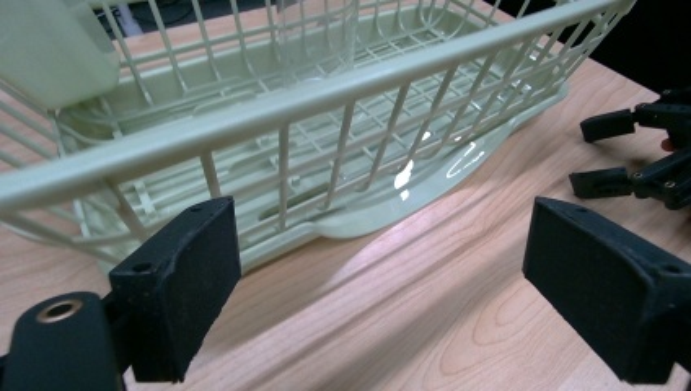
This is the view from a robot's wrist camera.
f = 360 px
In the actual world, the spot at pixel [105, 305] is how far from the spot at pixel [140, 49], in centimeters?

Around 41.7 centimeters.

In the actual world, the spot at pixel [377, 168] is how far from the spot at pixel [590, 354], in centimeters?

Around 17.9 centimeters.

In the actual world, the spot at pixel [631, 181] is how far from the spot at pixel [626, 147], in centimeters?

Around 11.3 centimeters.

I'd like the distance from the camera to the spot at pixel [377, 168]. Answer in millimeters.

Its depth is about 211 millimeters.

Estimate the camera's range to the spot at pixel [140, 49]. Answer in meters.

Estimated at 0.390 meters.

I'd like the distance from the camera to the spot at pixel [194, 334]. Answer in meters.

I'd estimate 0.075 meters.

